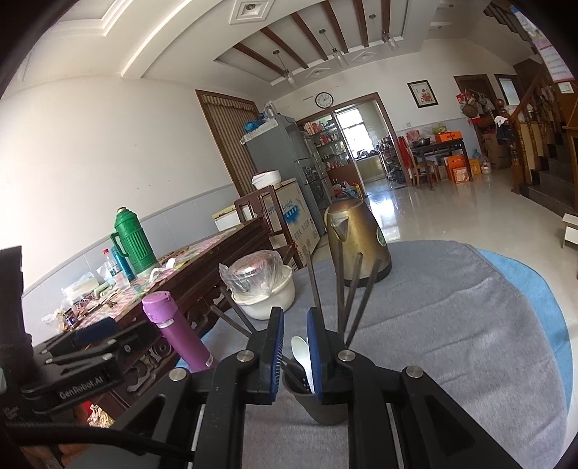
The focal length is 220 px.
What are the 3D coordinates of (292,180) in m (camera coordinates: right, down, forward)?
(0.004, -0.881, 2.542)

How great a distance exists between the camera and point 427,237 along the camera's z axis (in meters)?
1.81

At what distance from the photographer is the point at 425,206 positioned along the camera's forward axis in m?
2.56

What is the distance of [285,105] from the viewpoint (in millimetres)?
3968

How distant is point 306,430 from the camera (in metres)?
0.24

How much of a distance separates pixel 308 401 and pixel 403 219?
267.4 centimetres

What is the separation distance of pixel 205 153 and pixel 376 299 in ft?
7.92

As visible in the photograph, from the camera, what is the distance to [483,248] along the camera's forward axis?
125.4 centimetres

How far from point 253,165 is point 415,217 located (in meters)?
2.30

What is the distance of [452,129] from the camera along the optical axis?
297.9 cm

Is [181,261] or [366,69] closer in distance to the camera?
[181,261]

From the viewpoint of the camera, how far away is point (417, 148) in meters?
3.11

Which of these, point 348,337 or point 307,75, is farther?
point 307,75

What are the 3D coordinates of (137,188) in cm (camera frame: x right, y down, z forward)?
(-124.0, -53.2, 140.8)

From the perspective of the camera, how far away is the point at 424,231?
197.1 cm

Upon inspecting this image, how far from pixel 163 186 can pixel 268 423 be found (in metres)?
1.96

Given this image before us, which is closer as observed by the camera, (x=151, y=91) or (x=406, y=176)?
(x=151, y=91)

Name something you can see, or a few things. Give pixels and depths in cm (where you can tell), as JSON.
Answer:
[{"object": "dark grey utensil cup", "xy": [323, 404]}, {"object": "white spoon", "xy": [302, 352], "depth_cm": 26.3}]
